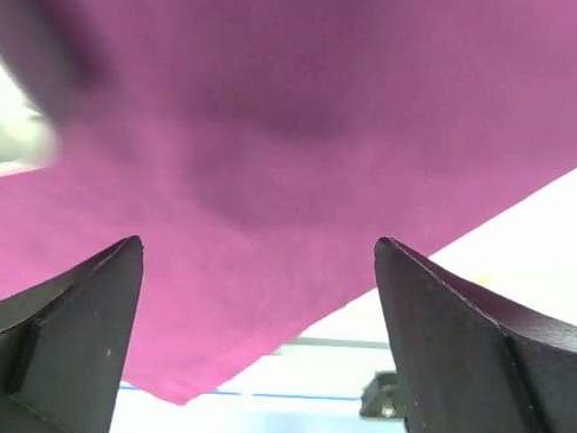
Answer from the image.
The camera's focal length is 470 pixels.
Query: Exercise: find the lateral displacement from the fingertips to the purple cloth at (x=336, y=76).
Result: 2.4 cm to the right
Query: How much does the wrist need to advance for the fingertips to be even with the purple cloth at (x=336, y=76)?
Result: about 3.8 cm
